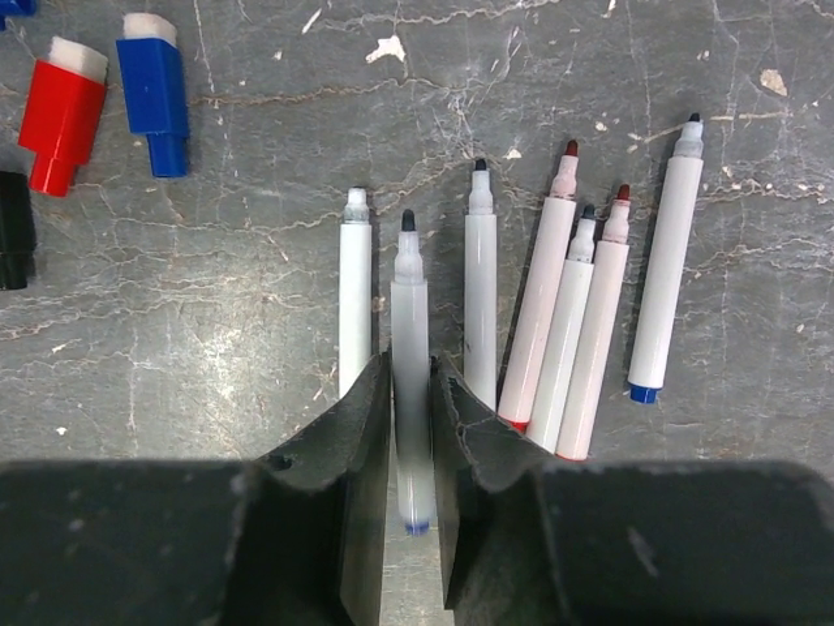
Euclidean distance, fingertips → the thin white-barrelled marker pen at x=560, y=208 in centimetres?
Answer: 6.4
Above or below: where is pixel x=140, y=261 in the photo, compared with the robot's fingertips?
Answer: Above
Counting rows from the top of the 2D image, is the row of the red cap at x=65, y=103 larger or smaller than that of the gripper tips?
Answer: Smaller
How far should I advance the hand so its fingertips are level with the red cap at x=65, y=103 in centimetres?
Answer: 4.6
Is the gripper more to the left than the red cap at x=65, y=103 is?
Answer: No
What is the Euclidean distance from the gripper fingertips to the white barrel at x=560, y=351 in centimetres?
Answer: 4.4
